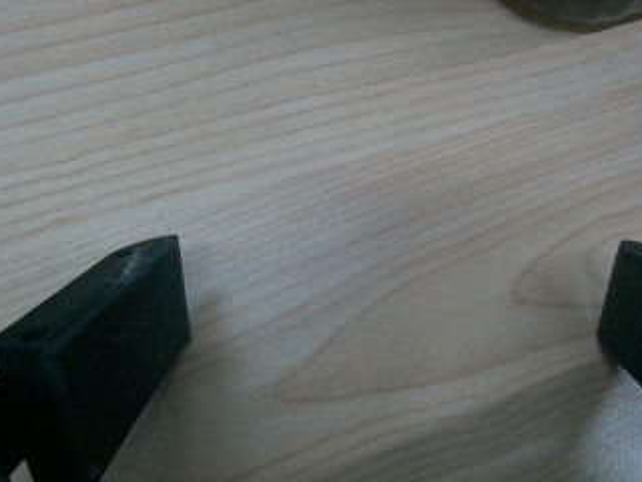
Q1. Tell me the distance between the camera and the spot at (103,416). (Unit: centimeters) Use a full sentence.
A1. The spot at (103,416) is at a depth of 6.6 cm.

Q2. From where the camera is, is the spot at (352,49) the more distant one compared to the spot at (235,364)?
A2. Yes.

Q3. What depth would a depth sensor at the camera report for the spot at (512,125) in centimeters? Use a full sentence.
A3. From the lens, the spot at (512,125) is about 12.0 cm away.

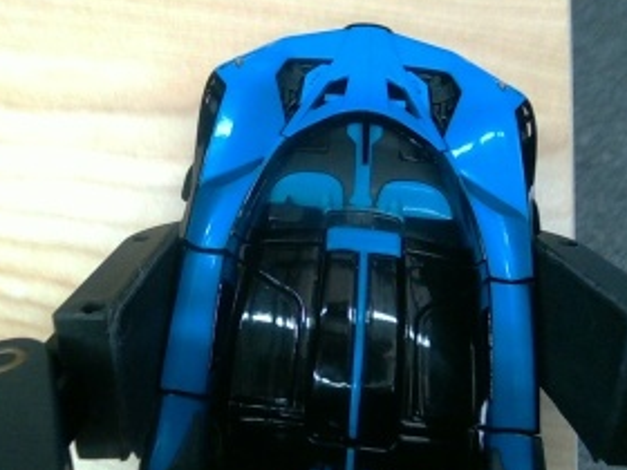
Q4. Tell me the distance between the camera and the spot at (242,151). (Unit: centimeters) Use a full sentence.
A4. The spot at (242,151) is at a depth of 8.7 cm.

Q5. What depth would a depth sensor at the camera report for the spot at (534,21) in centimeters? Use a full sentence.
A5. From the lens, the spot at (534,21) is about 14.1 cm away.

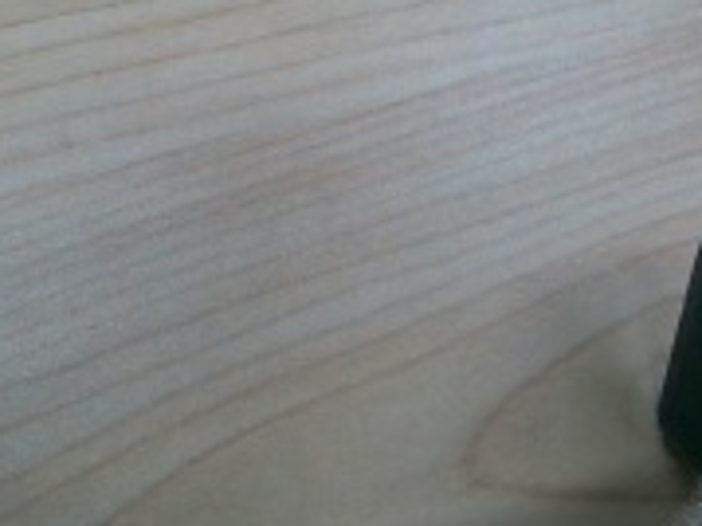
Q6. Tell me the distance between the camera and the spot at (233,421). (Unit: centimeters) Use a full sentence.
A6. The spot at (233,421) is at a depth of 9.8 cm.

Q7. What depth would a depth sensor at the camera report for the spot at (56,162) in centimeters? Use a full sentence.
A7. From the lens, the spot at (56,162) is about 10.5 cm away.

